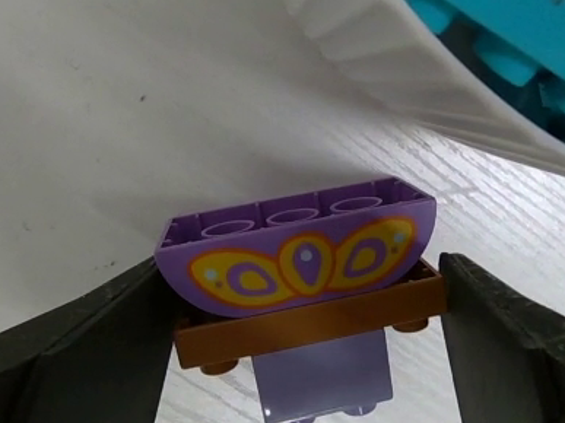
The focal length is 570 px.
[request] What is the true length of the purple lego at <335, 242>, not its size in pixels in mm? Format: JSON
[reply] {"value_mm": 60}
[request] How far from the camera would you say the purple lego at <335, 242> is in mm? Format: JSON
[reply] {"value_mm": 126}
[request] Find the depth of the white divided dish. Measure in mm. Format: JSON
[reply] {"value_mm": 74}
